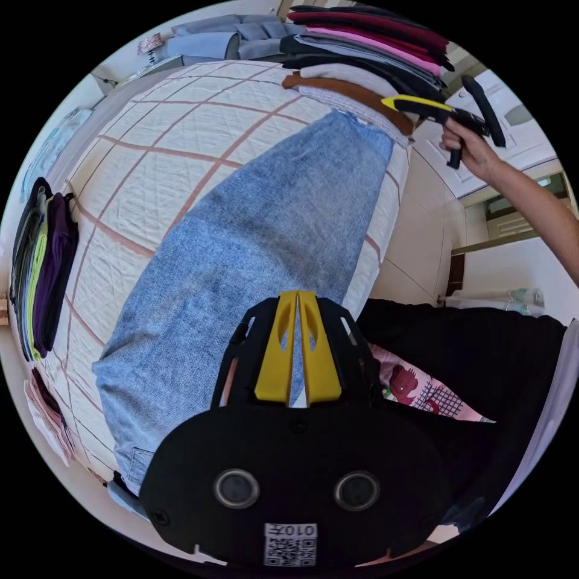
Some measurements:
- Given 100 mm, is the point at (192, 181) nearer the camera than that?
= no
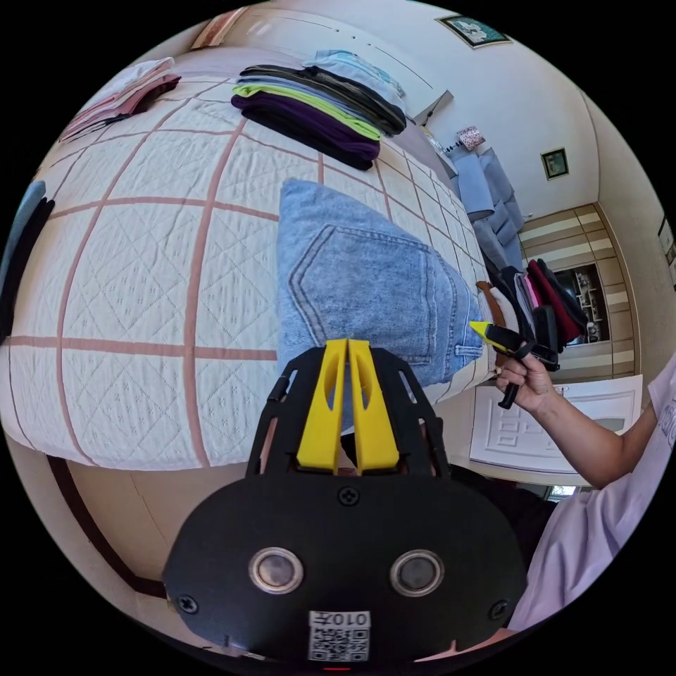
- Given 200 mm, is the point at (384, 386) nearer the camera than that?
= yes
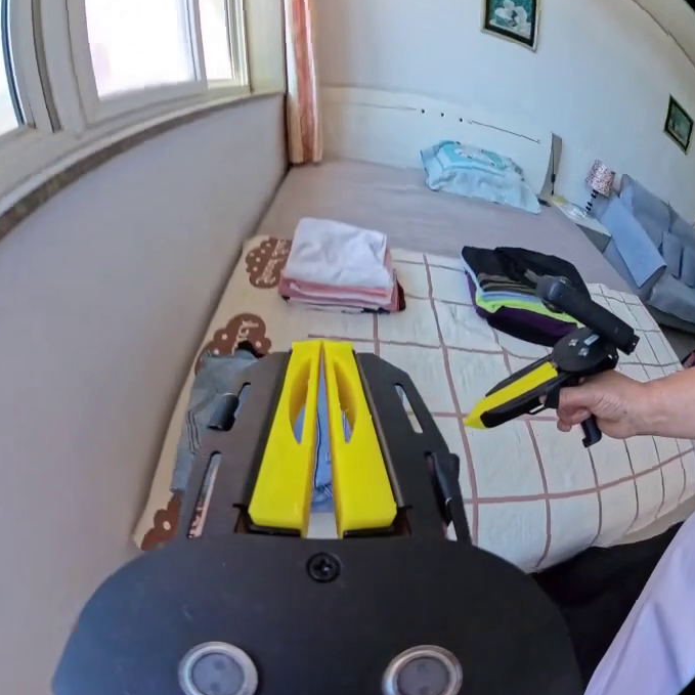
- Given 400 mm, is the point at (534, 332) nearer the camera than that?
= no
